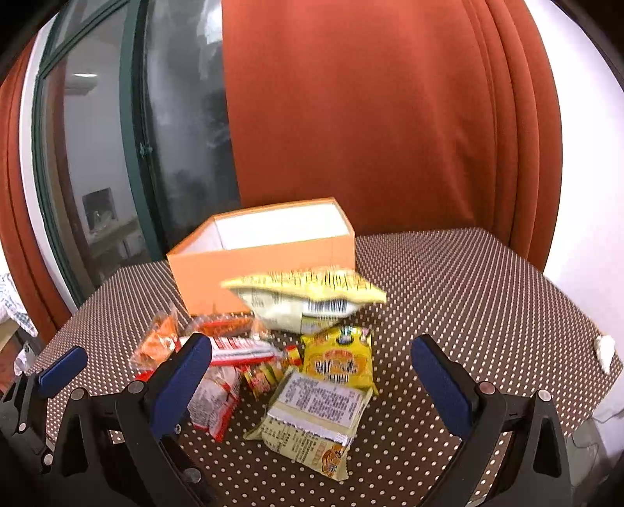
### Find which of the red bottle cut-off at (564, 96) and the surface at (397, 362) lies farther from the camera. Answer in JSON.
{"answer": null}

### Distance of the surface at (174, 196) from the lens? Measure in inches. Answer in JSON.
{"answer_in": 28.5}

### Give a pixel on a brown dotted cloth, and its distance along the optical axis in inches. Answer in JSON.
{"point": [468, 296], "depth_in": 13.3}

